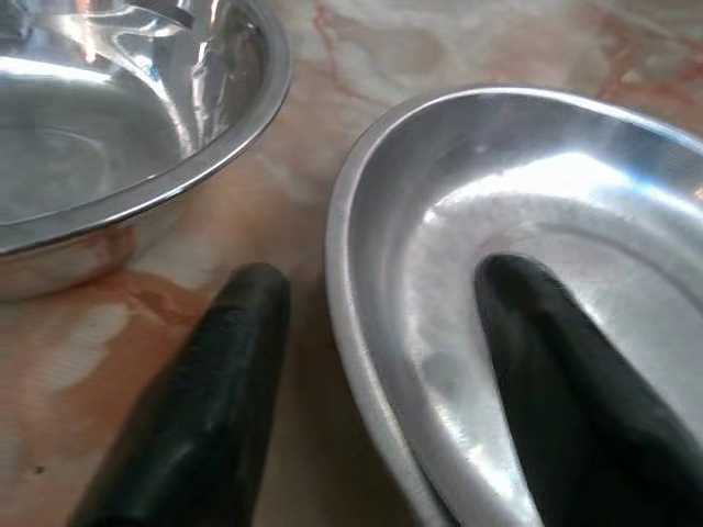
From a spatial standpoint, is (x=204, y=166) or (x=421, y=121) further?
(x=421, y=121)

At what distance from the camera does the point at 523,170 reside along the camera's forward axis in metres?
0.17

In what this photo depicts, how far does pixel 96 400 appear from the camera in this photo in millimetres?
100

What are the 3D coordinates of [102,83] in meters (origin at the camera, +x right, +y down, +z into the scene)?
(-0.086, -0.062, 0.150)

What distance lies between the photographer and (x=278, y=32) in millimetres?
122

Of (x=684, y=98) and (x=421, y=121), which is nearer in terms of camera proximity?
(x=421, y=121)

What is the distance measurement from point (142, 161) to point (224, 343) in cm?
9.7

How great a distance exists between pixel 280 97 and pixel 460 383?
88mm

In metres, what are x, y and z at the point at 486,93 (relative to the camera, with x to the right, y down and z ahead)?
(0.049, -0.063, 0.162)

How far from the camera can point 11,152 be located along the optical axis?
13.3cm

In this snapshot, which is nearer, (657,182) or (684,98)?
(657,182)

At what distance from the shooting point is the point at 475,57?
260mm

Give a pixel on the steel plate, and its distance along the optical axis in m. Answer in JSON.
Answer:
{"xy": [571, 231], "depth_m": 0.168}

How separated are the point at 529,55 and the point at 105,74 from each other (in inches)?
9.78

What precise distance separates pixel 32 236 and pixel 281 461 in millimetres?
67

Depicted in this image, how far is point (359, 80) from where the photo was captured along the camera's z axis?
0.21m

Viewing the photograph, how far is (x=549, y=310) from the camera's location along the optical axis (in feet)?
0.25

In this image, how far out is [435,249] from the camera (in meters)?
0.14
